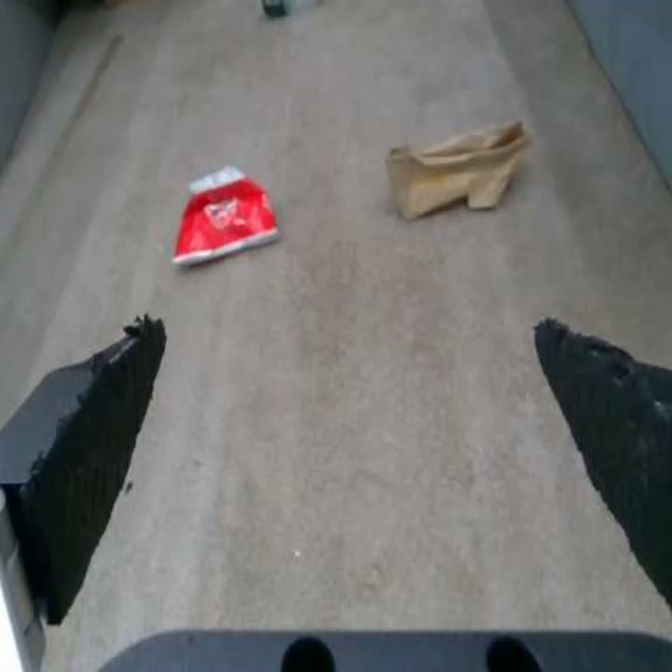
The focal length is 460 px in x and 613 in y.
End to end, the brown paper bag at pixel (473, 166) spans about seventeen centimetres.
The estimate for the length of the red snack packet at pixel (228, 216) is fourteen centimetres.
